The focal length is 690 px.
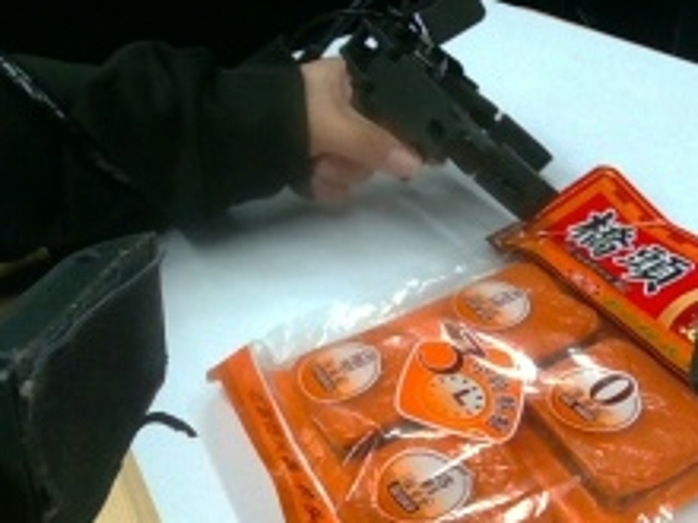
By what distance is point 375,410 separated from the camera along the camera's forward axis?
0.30 meters

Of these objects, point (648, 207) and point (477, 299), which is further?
point (648, 207)

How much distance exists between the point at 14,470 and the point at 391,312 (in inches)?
11.77

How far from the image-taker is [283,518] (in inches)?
10.70

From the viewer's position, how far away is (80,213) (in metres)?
0.39

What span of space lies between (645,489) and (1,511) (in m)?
0.24

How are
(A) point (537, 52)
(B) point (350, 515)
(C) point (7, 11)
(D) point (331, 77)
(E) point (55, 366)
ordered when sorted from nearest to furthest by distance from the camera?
(E) point (55, 366)
(B) point (350, 515)
(D) point (331, 77)
(A) point (537, 52)
(C) point (7, 11)

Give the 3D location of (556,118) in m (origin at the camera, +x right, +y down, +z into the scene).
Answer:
(0.152, -0.105, 0.500)

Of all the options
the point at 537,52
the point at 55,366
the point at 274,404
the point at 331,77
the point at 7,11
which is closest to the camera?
the point at 55,366

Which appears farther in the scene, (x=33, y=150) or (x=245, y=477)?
(x=33, y=150)

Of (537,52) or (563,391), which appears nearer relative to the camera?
(563,391)

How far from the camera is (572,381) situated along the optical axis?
0.29 m

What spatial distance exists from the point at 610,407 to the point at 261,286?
0.20 metres

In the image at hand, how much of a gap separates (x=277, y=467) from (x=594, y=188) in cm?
23.2

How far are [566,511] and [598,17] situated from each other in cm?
162.5

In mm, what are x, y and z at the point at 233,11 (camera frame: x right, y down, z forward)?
(-208, -451, 1231)

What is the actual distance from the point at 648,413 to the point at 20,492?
261mm

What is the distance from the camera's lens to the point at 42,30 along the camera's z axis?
107.1 centimetres

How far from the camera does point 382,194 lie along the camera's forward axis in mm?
447

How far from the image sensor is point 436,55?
37.8 cm

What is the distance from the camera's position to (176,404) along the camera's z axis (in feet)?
1.08

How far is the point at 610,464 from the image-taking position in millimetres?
262

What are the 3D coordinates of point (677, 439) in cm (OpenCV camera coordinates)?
(12.8, 6.9, 26.7)
